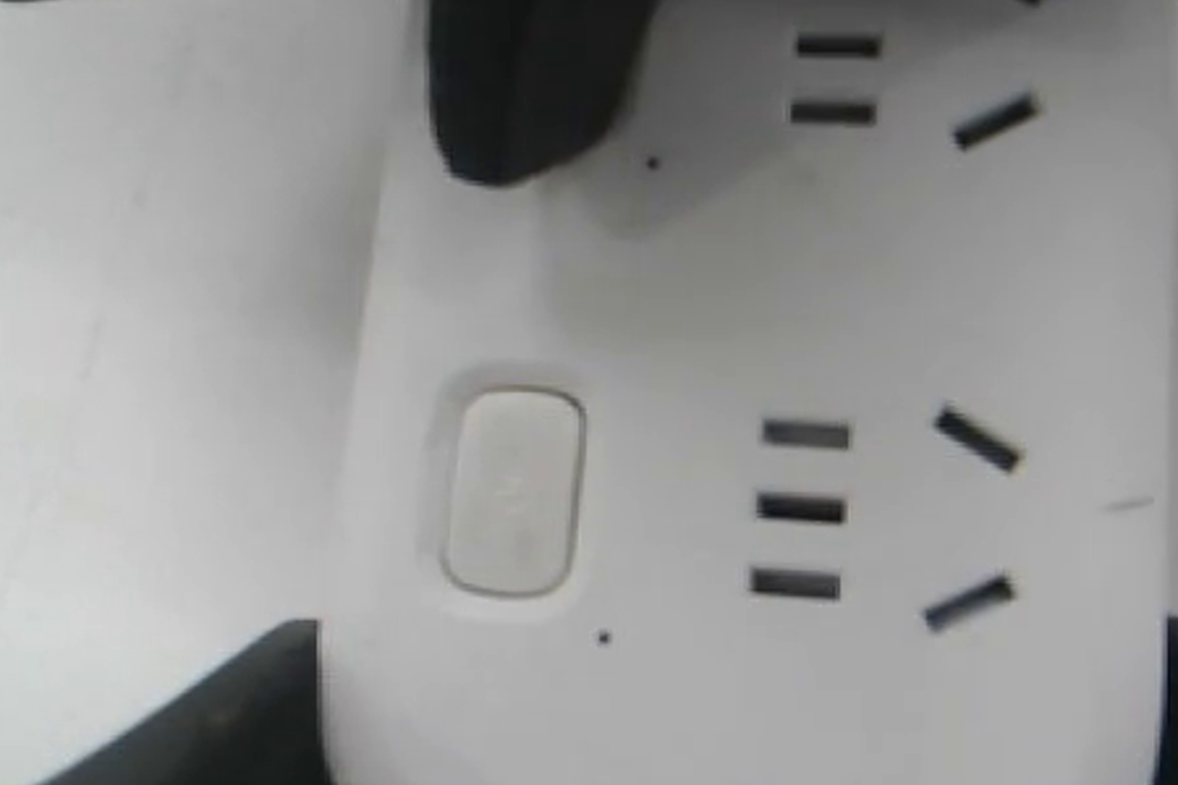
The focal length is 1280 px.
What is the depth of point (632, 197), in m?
0.114
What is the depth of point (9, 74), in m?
0.158
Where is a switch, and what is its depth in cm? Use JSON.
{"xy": [517, 480], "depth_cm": 10.9}
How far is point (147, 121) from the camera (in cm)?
15.4
